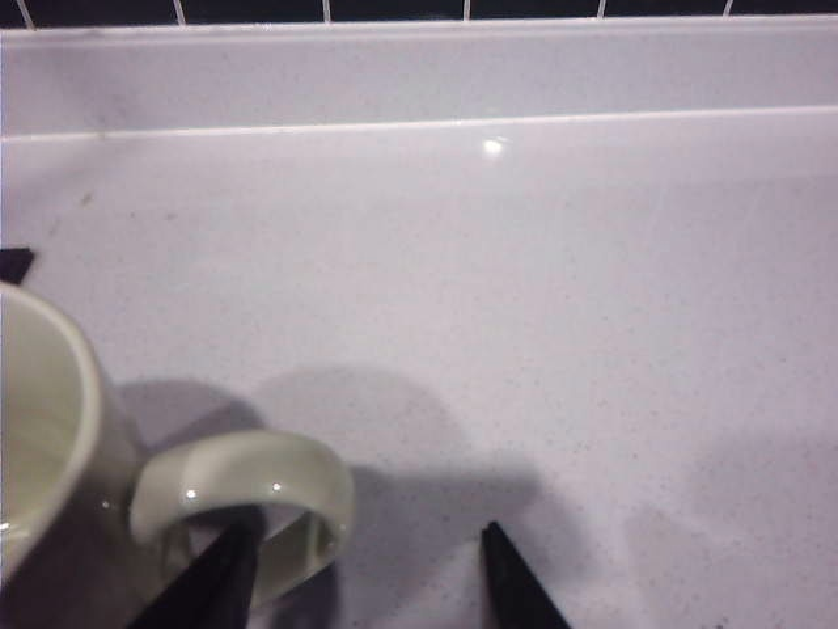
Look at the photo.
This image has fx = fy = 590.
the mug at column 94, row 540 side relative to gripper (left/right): left
